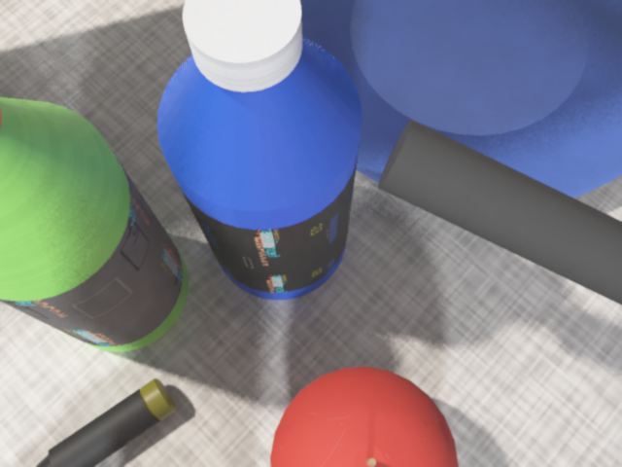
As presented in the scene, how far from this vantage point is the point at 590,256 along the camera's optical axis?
6.92 inches

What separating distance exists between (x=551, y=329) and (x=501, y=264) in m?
0.038

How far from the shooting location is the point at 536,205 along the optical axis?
0.175 metres

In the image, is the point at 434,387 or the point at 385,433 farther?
the point at 434,387

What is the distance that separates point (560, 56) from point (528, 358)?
168mm

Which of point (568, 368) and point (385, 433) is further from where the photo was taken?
point (568, 368)

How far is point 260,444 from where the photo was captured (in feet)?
0.938

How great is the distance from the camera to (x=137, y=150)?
336 mm

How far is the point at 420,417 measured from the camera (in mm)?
231

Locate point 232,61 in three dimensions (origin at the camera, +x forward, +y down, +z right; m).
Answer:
(0.155, -0.042, -0.019)

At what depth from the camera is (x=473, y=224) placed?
179 millimetres

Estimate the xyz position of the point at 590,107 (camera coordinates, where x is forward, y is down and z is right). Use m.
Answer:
(0.332, -0.066, 0.147)

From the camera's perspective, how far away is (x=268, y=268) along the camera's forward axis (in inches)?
10.06

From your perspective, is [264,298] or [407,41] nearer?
[264,298]

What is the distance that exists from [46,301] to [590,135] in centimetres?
26.7

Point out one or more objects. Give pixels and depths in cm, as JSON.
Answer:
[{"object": "bottle", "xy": [263, 144], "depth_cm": 18.2}]

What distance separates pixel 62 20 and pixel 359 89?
0.581 ft

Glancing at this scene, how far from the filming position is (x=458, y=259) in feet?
1.030
